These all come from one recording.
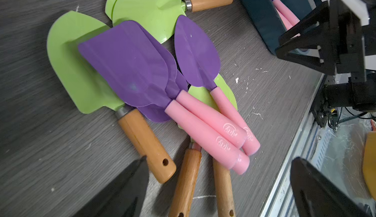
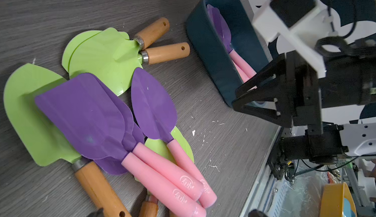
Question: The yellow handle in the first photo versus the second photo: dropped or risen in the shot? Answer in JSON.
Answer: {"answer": "risen"}

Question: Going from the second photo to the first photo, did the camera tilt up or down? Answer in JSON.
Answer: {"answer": "down"}

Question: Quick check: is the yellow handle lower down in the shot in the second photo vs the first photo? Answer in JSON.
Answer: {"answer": "yes"}

